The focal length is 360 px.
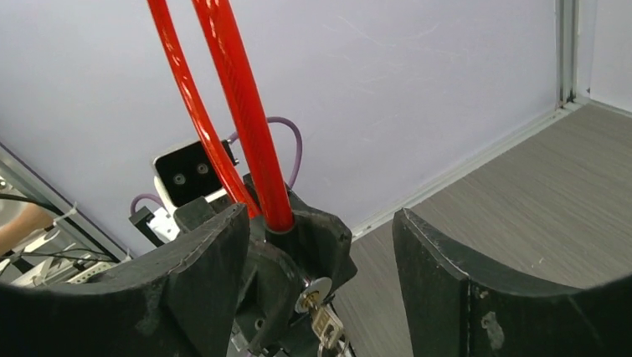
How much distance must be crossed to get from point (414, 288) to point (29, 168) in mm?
659

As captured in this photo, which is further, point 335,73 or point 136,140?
point 335,73

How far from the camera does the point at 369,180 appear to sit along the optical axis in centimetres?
79.6

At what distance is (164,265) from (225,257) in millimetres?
32

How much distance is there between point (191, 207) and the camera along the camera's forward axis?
9.05 inches

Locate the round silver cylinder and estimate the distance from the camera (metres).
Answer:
(314, 288), 0.183 metres

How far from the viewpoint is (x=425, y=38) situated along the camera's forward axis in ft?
2.19

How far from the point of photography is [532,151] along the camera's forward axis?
736mm

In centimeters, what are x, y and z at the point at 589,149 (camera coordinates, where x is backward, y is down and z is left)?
(-68.2, -5.7, -53.5)

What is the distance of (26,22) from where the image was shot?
481 mm

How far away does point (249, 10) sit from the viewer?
21.78 inches

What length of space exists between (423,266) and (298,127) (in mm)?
596

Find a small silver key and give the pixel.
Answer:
[326,325]

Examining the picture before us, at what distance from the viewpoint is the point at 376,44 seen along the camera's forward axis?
0.64 metres

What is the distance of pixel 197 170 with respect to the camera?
0.877 feet

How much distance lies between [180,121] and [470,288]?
0.61m

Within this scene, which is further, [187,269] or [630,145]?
[630,145]

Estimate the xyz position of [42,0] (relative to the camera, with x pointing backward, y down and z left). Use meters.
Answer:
(-0.474, -0.232, 0.356)

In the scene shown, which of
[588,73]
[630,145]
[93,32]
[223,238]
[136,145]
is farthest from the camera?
[588,73]
